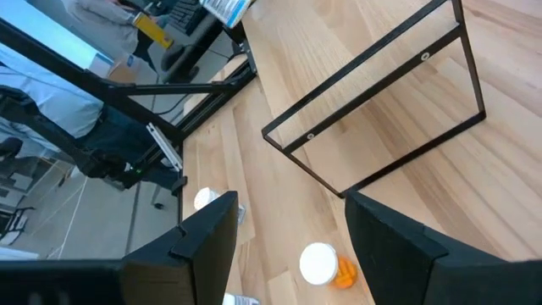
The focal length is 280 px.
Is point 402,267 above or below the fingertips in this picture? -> In the picture, point 402,267 is below the fingertips.
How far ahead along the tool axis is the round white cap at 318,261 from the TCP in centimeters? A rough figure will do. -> I'd say 15 cm.
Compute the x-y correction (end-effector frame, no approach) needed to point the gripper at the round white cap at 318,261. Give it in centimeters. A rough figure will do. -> 4 cm to the right and 16 cm down.
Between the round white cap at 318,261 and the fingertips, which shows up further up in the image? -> The fingertips are further up in the image.
